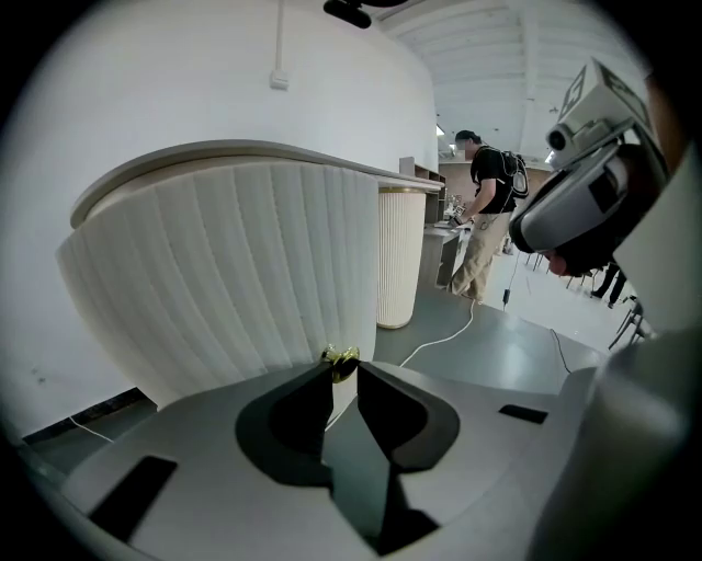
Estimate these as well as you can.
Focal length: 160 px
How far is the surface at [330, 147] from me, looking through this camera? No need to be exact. 77 centimetres.
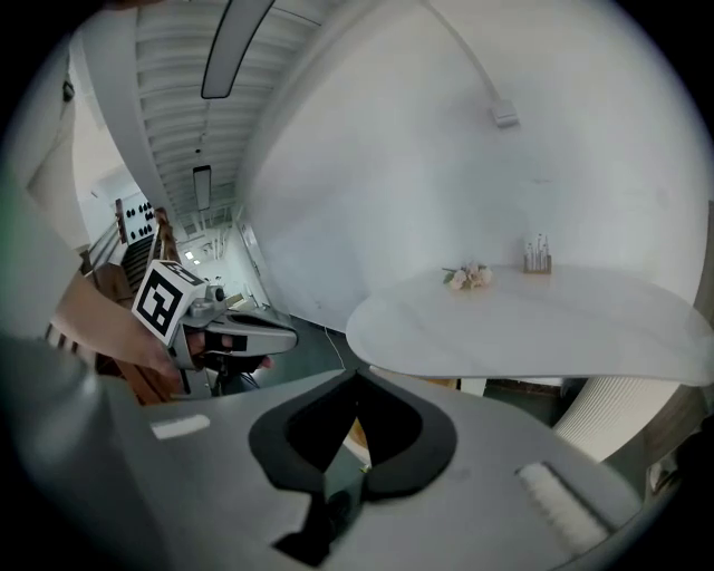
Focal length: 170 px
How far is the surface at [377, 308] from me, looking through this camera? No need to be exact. 62 centimetres.
